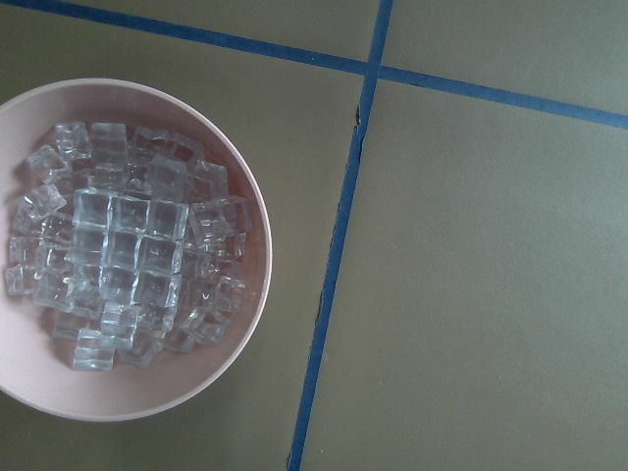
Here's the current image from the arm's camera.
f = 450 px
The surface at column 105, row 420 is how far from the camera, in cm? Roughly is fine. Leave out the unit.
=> 27
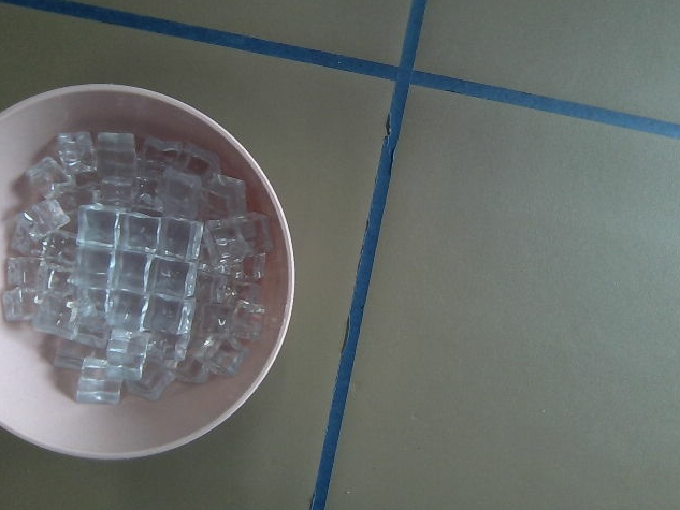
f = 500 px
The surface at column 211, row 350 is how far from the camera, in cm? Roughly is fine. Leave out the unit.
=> 32
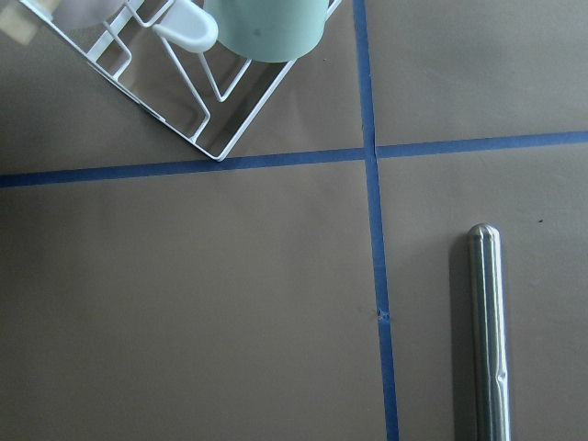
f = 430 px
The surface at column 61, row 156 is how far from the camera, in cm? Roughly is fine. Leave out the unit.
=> 34
